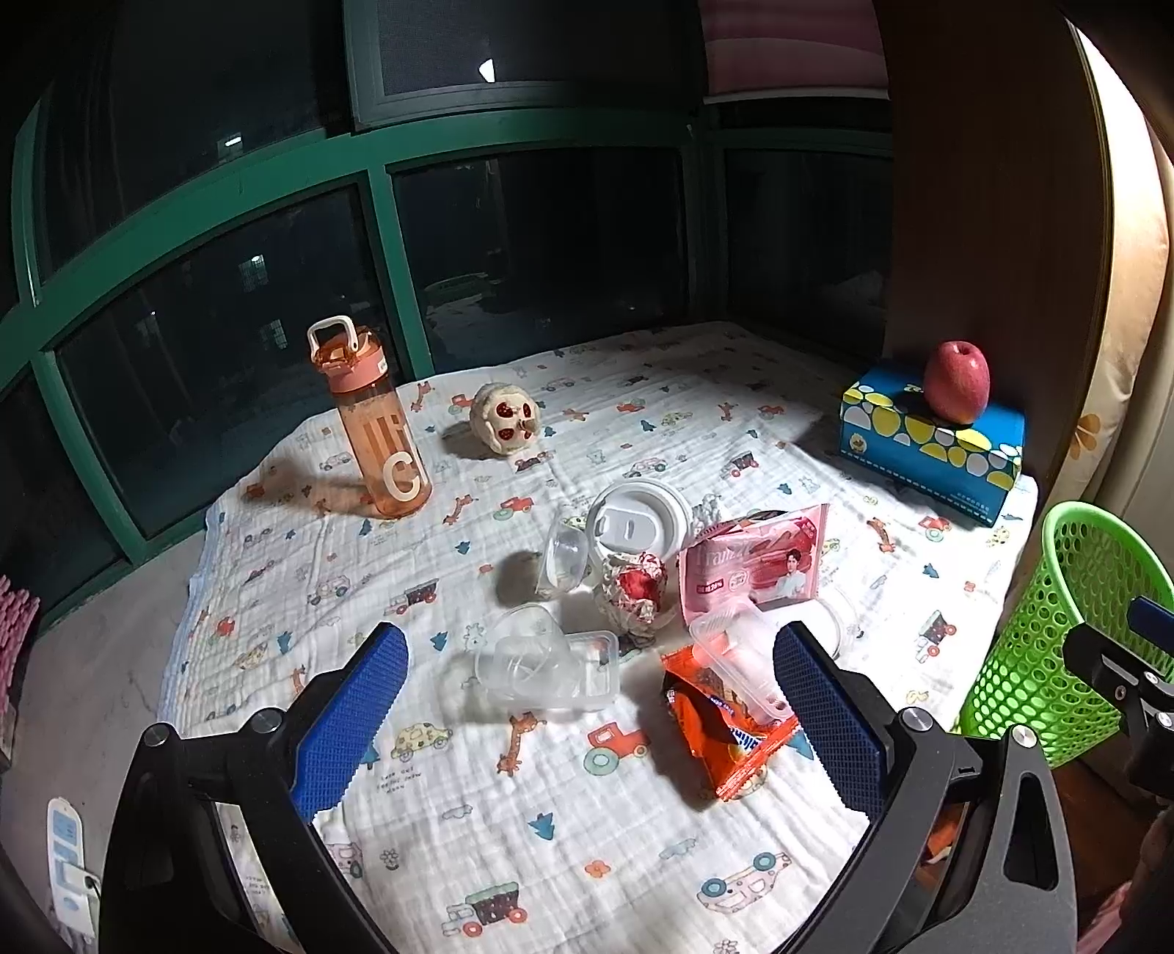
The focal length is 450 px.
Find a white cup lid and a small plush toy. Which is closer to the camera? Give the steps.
White cup lid: at (635, 518), depth ~ 37.0 cm
Small plush toy: at (503, 419), depth ~ 53.3 cm
Depths: 37.0 < 53.3
Closer: white cup lid
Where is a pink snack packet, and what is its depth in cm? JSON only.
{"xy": [756, 562], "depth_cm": 31.3}
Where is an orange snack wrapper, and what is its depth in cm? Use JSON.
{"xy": [723, 723], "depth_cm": 23.4}
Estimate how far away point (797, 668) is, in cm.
9.6
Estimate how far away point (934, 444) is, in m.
0.365
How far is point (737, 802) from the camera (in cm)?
21.9
